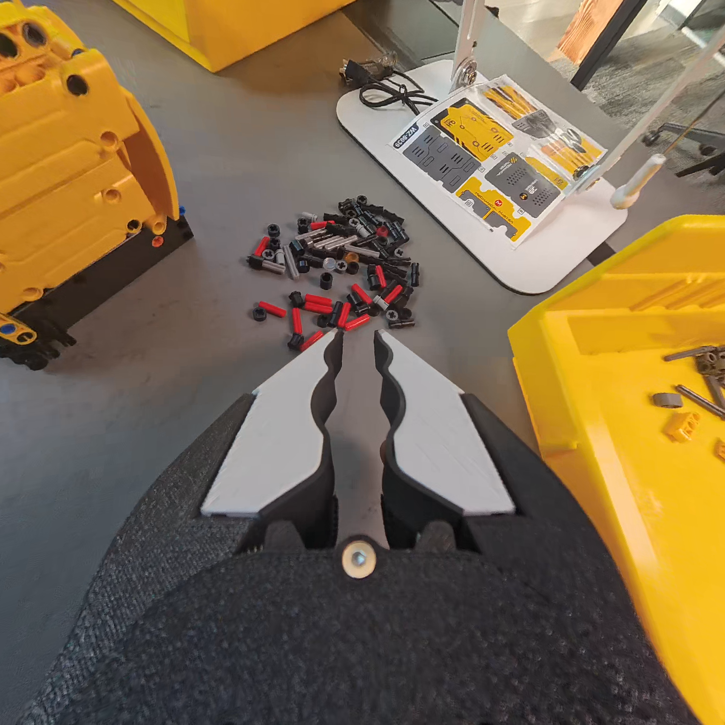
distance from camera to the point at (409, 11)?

32.0 cm

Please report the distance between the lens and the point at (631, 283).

12.9 cm

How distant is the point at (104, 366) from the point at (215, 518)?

13.8 cm

